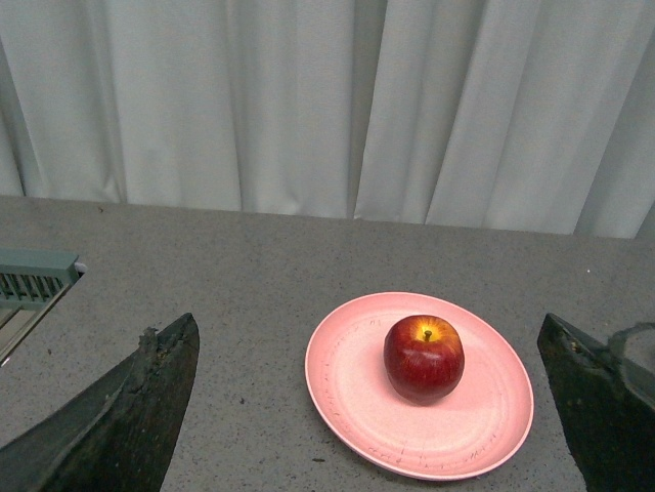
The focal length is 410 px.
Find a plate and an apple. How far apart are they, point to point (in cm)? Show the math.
Plate: pixel (463, 436), depth: about 37.6 cm
Apple: pixel (424, 351), depth: about 37.1 cm
Gap in the image plane: about 8.9 cm
Depth gap = 37.6 - 37.1 = 0.5 cm
Distance = sqrt(gap in the image plane^2 + depth gap^2) = sqrt(8.9^2 + 0.5^2) = 8.9 cm
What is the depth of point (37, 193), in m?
0.738
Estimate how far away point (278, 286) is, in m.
0.552
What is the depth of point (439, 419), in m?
0.389
